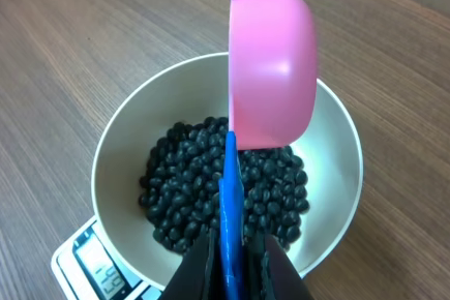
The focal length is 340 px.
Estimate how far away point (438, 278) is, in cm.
24.9
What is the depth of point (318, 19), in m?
0.403
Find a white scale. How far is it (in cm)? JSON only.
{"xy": [105, 290], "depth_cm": 25.4}
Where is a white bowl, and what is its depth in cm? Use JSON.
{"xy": [183, 96], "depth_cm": 26.5}
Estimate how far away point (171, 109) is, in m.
0.265
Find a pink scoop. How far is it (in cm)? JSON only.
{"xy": [273, 52], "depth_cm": 12.8}
